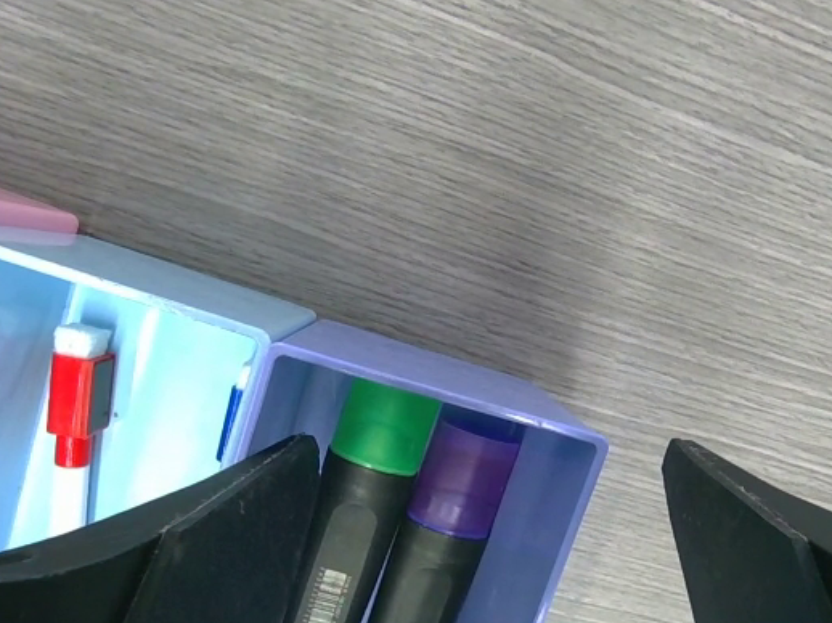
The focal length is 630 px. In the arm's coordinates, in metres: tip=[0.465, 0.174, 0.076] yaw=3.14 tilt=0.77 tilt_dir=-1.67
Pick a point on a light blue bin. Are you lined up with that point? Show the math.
Light blue bin: pixel (172, 394)
Going straight down, the gripper lands at: (478, 436)
Error right in the picture ≈ -0.092 m
Error up in the picture ≈ 0.007 m
Picture right, in the arm's axes = (cos(yaw), sin(yaw)) = (cos(3.14), sin(3.14)) = (-1.000, 0.002)
Picture up, in the arm's axes = (-sin(yaw), cos(yaw)) = (-0.002, -1.000)
Move = error right × picture right + error up × picture up = -0.092 × (-1.000, 0.002) + 0.007 × (-0.002, -1.000) = (0.092, -0.007) m
Target = tip + move = (0.465, 0.174) + (0.092, -0.007) = (0.557, 0.167) m
Distance to move = √(0.092² + (-0.007)²) = 0.092 m
Lined up (within 0.02 m)? 0.092 ≥ 0.02, so no
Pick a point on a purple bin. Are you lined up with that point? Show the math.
Purple bin: pixel (550, 538)
Going straight down, the gripper lands at: (478, 436)
Error right in the picture ≈ 0.015 m
Error up in the picture ≈ -0.019 m
Picture right, in the arm's axes = (cos(yaw), sin(yaw)) = (cos(3.14), sin(3.14)) = (-1.000, 0.002)
Picture up, in the arm's axes = (-sin(yaw), cos(yaw)) = (-0.002, -1.000)
Move = error right × picture right + error up × picture up = 0.015 × (-1.000, 0.002) + (-0.019) × (-0.002, -1.000) = (-0.015, 0.019) m
Target = tip + move = (0.465, 0.174) + (-0.015, 0.019) = (0.450, 0.193) m
Distance to move = √((-0.015)² + 0.019²) = 0.024 m
Lined up (within 0.02 m)? 0.024 ≥ 0.02, so no
